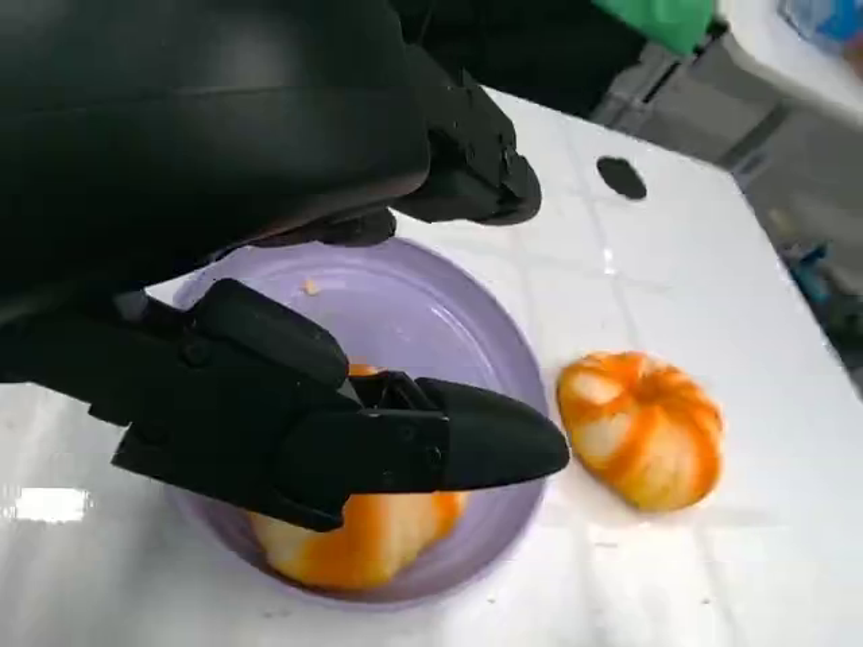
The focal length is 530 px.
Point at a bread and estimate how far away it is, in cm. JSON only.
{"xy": [359, 541], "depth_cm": 19.8}
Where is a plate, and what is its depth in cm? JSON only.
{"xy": [433, 309], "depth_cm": 32.2}
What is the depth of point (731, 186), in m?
0.59
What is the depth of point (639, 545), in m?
0.29
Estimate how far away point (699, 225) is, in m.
0.52
